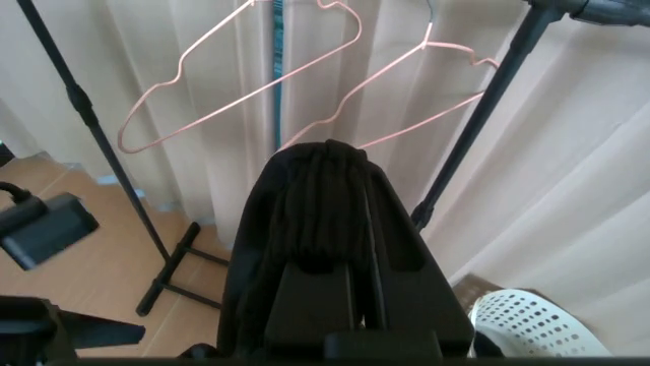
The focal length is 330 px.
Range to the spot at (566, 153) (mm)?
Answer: Roughly 609 mm.
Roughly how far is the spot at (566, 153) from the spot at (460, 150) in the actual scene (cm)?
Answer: Roughly 31.1 cm.
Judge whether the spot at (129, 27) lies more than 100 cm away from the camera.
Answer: No.
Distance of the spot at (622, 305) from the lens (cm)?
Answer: Roughly 90.6 cm.
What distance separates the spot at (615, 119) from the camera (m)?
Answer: Roughly 0.527 m.
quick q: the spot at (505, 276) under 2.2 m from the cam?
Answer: Yes.
